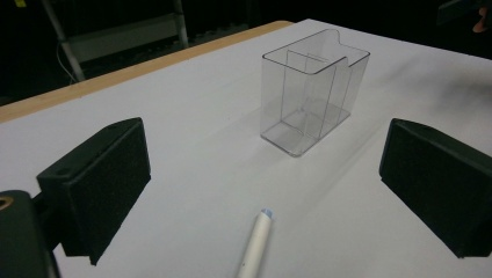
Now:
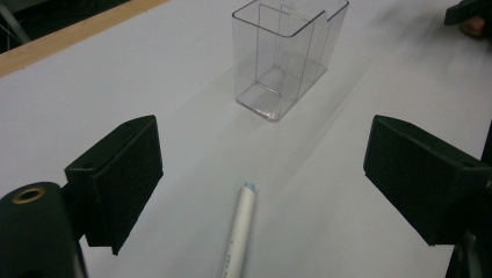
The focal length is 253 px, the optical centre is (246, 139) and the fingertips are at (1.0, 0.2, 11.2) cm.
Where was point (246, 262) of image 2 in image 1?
out of view
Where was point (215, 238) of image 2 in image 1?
[226, 260]
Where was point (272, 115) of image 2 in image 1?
[294, 150]
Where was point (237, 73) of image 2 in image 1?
[263, 112]
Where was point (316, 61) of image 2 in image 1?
[338, 106]
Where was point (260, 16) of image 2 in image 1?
[288, 59]
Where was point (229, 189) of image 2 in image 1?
[245, 216]
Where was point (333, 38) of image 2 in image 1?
[355, 86]
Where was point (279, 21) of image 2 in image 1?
[305, 65]
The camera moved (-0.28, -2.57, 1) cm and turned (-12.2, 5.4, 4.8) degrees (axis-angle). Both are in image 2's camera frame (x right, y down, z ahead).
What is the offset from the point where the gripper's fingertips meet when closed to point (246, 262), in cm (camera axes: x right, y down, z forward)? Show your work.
Same point in image 1: out of view, so can't triangulate
Depth by eye: about 19.2 cm
Right of the camera = (x - centre x) * depth / focal length = (246 - 246) * 19.2 / 253 = 0.0 cm
Down from the camera = (y - centre y) * depth / focal length = (262 - 139) * 19.2 / 253 = 9.3 cm
Offset = (right, down, depth) - fingertips = (0.0, 9.3, 19.2) - (1.0, 0.2, 11.2) = (-1.0, 9.1, 8.0) cm
Between the fingers? no
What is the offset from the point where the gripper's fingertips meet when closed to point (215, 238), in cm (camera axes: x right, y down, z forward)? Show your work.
Same point in image 1: (226, 260)
Lens distortion: small
Without the rotation = (226, 260) rotated by (12.2, -5.4, -4.8) degrees = (212, 202)
Disparity in y = 202 - 238 = -36 px
Pixels from centre = 202 - 139 = 63 px
Depth = (focal length * move down - pixels from centre * move ahead) / disparity = (253 * (-2.57) - 63 * 1) / (-36) = (-650.21 - 63) / (-36) = -713.21 / (-36) = 19.8 cm
Right of the camera = (x - centre x) * depth / focal length = (215 - 246) * 19.8 / 253 = -2.4 cm
Down from the camera = (y - centre y) * depth / focal length = (238 - 139) * 19.8 / 253 = 7.7 cm
Offset = (right, down, depth) - fingertips = (-2.4, 7.7, 19.8) - (1.0, 0.2, 11.2) = (-3.4, 7.5, 8.6) cm
Between the fingers? no
